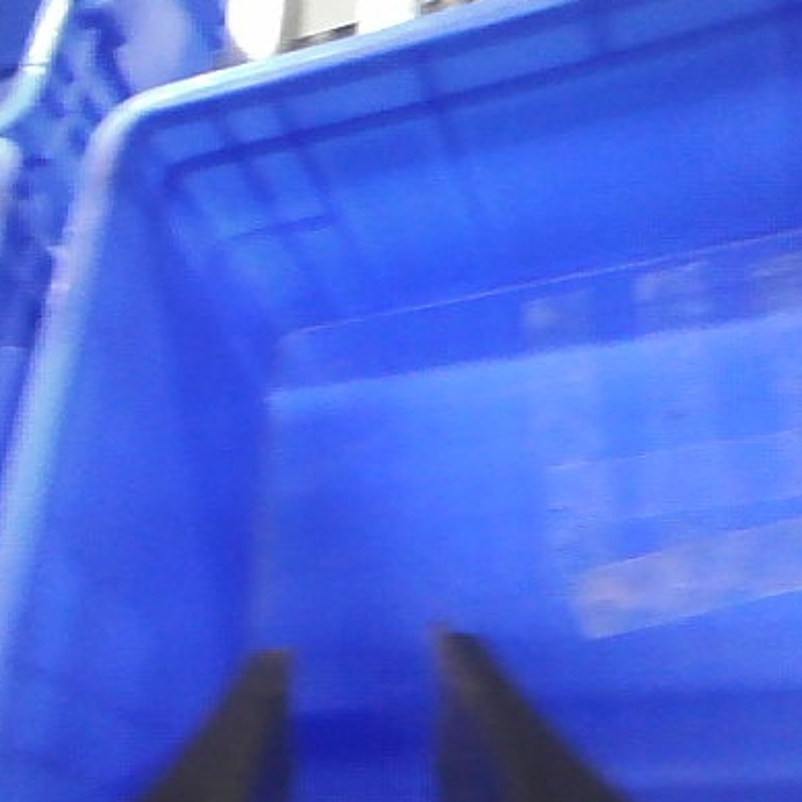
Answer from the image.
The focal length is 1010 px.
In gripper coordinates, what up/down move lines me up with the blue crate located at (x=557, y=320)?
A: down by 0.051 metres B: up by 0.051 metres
A
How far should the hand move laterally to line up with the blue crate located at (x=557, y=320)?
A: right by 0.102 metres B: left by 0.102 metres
A
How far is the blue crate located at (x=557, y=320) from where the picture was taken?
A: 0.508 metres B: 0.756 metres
A
